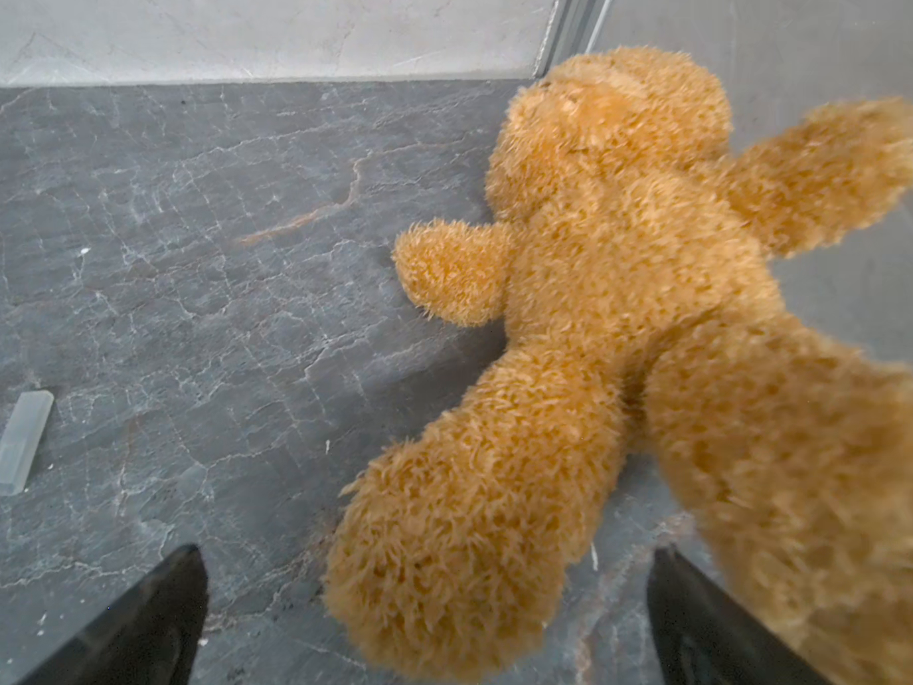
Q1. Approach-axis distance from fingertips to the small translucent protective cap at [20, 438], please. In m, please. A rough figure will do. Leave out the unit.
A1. 0.08

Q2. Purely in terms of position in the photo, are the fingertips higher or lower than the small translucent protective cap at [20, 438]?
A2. lower

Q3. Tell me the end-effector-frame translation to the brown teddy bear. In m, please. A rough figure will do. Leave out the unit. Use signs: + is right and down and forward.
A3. 0.09, -0.02, 0.00

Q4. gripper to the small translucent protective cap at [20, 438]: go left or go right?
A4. left

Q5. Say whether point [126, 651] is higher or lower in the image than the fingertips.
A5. lower

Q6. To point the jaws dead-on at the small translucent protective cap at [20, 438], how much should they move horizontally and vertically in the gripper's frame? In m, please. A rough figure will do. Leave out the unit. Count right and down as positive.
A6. -0.17, 0.04

